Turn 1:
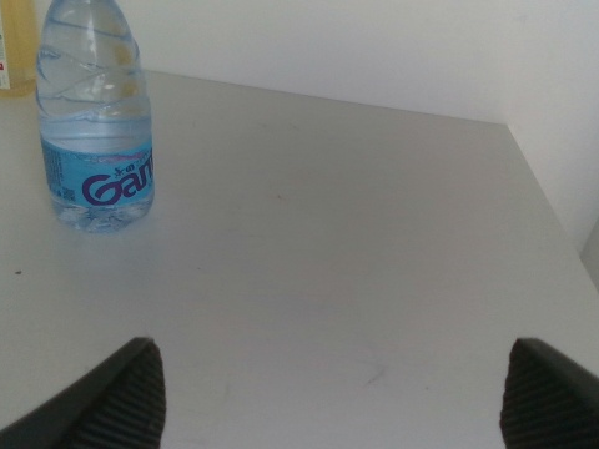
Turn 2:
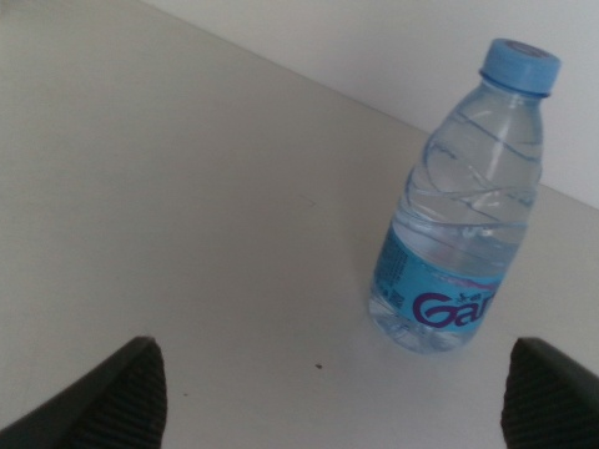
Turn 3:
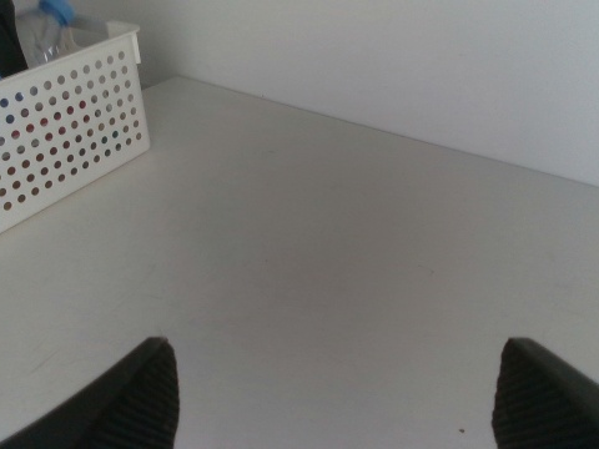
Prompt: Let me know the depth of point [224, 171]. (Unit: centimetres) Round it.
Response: 65 centimeters.

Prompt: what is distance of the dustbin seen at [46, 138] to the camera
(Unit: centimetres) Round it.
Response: 56 centimeters.

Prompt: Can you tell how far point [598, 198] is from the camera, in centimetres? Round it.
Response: 57 centimeters.

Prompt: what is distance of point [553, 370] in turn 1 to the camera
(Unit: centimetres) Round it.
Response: 10 centimeters.

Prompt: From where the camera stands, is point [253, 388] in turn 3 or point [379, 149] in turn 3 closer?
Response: Point [253, 388] in turn 3.

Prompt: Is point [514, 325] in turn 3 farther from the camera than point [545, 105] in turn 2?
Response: No.

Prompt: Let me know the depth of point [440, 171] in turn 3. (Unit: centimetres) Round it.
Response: 63 centimeters.

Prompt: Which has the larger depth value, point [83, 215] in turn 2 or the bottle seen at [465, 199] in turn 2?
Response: Point [83, 215] in turn 2.

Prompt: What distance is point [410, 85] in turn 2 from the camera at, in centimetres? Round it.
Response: 56 centimeters.

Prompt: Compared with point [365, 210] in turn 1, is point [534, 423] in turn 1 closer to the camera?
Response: Yes.

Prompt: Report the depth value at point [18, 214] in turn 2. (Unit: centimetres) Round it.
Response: 34 centimeters.

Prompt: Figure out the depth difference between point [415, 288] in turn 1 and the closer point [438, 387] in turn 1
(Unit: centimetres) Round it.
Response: 7 centimeters.

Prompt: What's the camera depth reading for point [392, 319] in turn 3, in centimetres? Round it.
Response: 44 centimeters.

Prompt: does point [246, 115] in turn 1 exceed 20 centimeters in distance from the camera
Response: Yes.

